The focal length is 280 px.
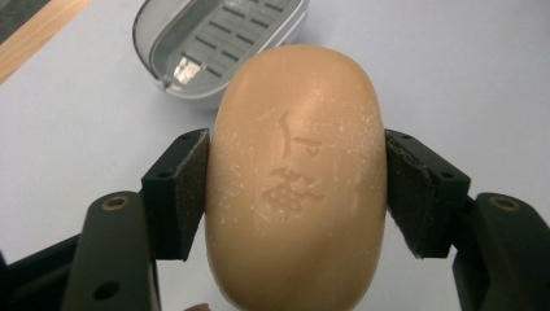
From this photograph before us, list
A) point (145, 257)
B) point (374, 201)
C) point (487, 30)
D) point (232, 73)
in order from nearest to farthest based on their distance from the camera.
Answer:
point (145, 257)
point (374, 201)
point (232, 73)
point (487, 30)

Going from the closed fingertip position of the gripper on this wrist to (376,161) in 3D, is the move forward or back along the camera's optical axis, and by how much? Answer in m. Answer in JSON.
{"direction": "back", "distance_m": 0.021}

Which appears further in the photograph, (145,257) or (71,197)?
(71,197)

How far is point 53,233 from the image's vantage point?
216 millimetres

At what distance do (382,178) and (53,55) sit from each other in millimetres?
305

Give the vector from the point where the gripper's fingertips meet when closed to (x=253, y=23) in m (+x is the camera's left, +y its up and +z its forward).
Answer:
(0.020, 0.091, 0.095)

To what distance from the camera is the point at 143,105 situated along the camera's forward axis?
0.774ft

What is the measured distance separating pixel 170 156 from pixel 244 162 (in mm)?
22

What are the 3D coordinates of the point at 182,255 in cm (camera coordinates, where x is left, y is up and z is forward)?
(2.6, -2.8, 7.8)

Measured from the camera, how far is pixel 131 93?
0.786ft

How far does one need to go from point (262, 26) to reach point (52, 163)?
7.96 inches

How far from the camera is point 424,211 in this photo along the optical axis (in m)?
0.076

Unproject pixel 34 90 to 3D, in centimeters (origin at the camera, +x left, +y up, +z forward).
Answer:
(21.3, 5.8, 24.7)

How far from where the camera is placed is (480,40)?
22.6 centimetres

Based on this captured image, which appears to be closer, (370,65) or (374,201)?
(374,201)

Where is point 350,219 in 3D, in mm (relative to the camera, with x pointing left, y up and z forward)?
(-21, -18, 78)

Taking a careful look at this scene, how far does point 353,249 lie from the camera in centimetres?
7.8

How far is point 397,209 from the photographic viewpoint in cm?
9.0

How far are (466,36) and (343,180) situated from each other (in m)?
0.228

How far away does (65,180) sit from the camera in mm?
225

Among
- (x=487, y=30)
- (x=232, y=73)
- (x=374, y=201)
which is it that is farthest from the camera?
(x=487, y=30)

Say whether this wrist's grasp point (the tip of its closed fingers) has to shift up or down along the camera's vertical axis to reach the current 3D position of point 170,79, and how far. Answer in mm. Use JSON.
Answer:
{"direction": "up", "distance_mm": 46}

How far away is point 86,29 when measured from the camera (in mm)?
258

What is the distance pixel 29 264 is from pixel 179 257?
33 millimetres

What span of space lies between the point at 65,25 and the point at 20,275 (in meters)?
0.314

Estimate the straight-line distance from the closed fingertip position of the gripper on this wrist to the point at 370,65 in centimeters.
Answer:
15.6

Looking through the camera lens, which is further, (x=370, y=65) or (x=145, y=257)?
(x=370, y=65)
